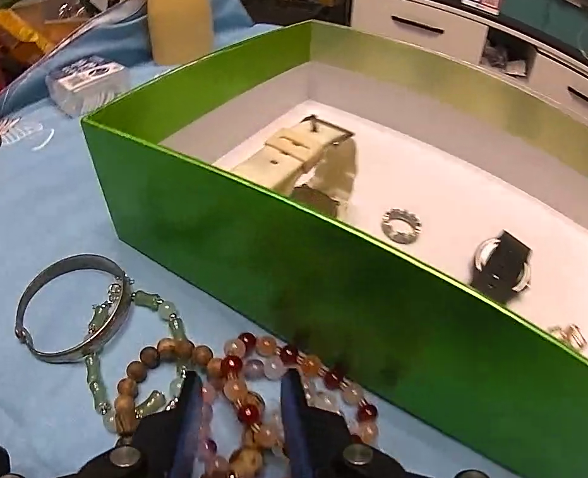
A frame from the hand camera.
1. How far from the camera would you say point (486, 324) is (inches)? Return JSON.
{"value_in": 3.6}
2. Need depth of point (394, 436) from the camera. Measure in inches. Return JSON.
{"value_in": 5.2}
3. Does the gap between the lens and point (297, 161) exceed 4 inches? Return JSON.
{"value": true}
